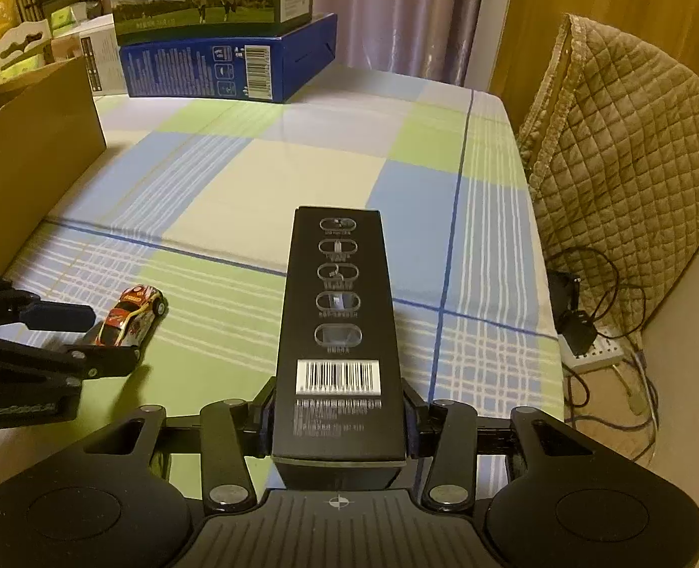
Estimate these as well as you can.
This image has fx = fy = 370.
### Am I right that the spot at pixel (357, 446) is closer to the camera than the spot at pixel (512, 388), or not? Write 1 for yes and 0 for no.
1

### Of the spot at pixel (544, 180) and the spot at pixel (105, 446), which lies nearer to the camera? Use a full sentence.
Depth-wise, of the spot at pixel (544, 180) and the spot at pixel (105, 446), the nearer is the spot at pixel (105, 446).

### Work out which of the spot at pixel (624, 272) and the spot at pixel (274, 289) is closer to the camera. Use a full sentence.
From the camera's viewpoint, the closer of the spot at pixel (624, 272) and the spot at pixel (274, 289) is the spot at pixel (274, 289).

